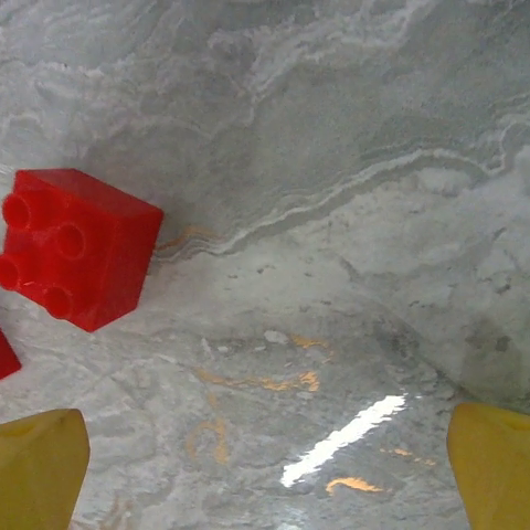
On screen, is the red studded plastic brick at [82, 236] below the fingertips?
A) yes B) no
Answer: B) no
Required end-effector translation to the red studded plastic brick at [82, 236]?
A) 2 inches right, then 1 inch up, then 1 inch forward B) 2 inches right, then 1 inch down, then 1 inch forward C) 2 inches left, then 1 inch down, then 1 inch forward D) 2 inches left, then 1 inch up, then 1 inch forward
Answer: D) 2 inches left, then 1 inch up, then 1 inch forward
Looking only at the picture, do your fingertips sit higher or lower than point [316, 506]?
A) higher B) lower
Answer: A) higher
